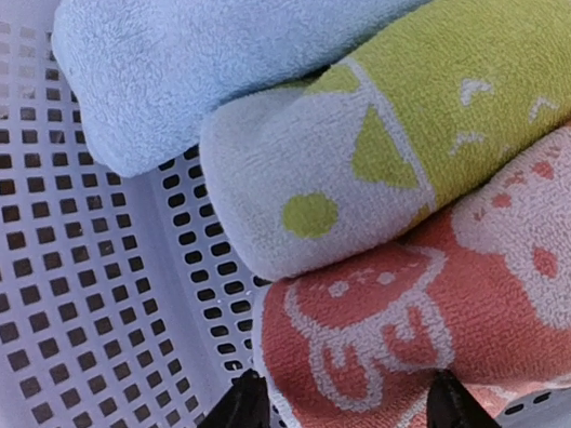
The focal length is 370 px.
Counting only the direction the gripper points, the blue cloth at [187, 24] is ahead of the jaw tips by 0.059 m.
With respect to the fingers, the blue cloth at [187, 24] is located on the left.
To point right at the towel at [317, 178], I need to shift 0.008 m to the left and 0.050 m up.
